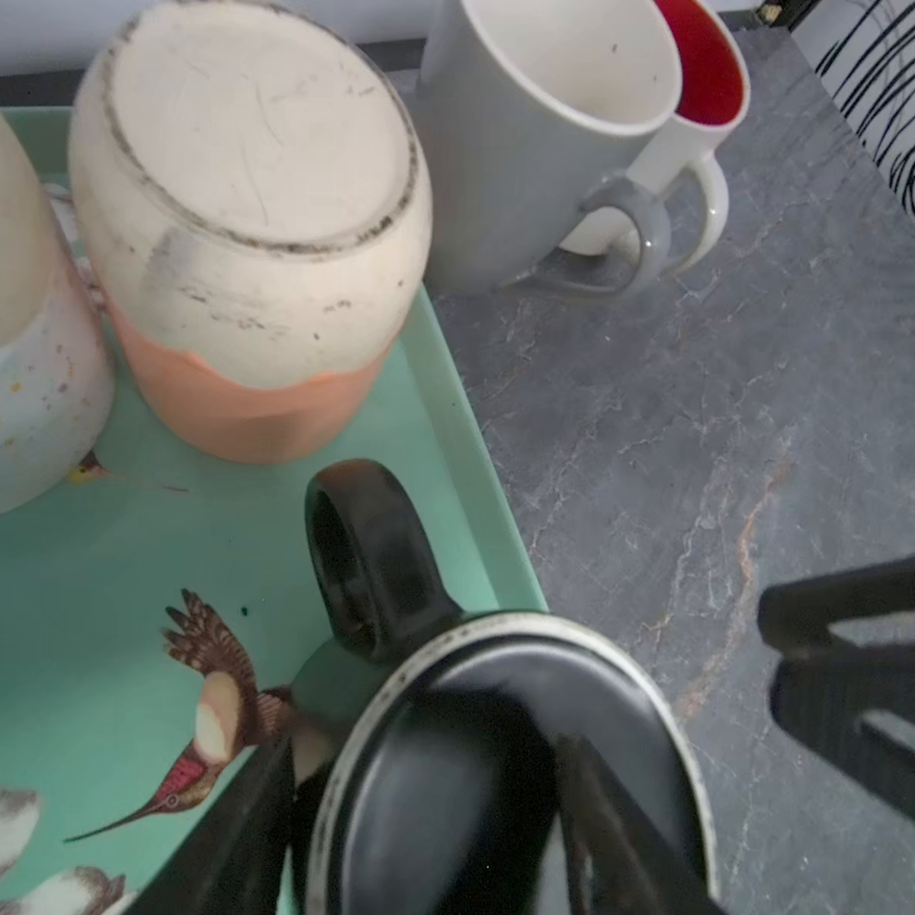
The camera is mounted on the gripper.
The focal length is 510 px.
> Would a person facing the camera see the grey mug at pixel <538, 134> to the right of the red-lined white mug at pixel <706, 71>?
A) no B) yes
B
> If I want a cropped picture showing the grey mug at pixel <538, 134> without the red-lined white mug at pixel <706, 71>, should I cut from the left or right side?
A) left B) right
B
